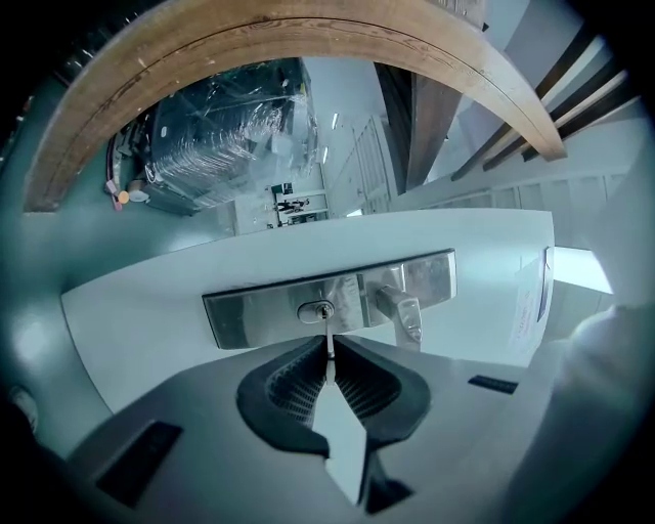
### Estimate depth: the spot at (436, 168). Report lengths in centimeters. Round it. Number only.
166

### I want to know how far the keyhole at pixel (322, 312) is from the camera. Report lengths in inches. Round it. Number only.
6

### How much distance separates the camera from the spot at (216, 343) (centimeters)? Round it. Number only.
16

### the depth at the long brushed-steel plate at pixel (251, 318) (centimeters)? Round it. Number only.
15

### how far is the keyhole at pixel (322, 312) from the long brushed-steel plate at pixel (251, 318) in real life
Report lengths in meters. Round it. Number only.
0.08

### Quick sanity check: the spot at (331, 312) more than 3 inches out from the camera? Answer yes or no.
yes

